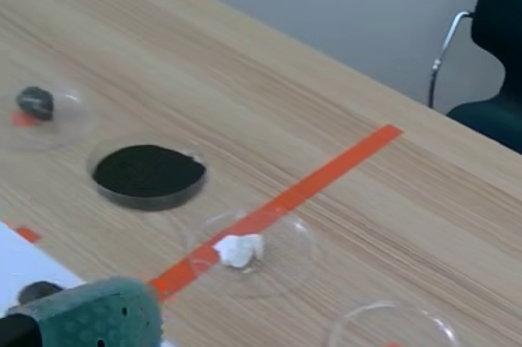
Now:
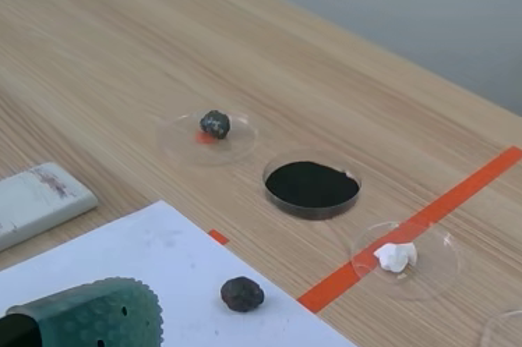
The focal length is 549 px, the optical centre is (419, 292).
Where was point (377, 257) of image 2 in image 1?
[217, 251]
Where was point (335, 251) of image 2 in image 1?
[170, 246]
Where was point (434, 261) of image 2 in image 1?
[285, 253]
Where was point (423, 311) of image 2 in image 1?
[267, 310]
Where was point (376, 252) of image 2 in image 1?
[216, 246]
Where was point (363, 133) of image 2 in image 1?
[218, 111]
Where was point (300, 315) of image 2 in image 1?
hidden
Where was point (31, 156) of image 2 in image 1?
out of view
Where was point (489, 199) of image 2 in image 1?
[355, 183]
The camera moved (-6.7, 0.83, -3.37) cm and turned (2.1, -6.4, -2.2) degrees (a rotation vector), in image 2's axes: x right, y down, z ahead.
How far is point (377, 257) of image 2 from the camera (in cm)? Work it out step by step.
In image 1: (217, 251)
Lens distortion: small
Corrected for the turn = (217, 251) rotated by (-2.1, 6.4, 2.2) degrees = (286, 266)
Parallax in x = 286 − 377 = -91 px
Pixels from centre = 286 − 419 = -133 px
Depth = (focal length × move right − pixels from centre × move ahead) / parallax = (549 × (-6.7) − (-133) × (-3.37)) / (-91) = (-3678.3 − 448.21) / (-91) = -4126.51 / (-91) = 45.3 cm
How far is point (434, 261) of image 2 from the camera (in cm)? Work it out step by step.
In image 1: (285, 253)
Lens distortion: small
Corrected for the turn = (285, 253) rotated by (-2.1, 6.4, 2.2) degrees = (350, 270)
Parallax in x = 350 − 434 = -84 px
Pixels from centre = 350 − 419 = -69 px
Depth = (focal length × move right − pixels from centre × move ahead) / parallax = (549 × (-6.7) − (-69) × (-3.37)) / (-84) = (-3678.3 − 232.53) / (-84) = -3910.83 / (-84) = 46.6 cm
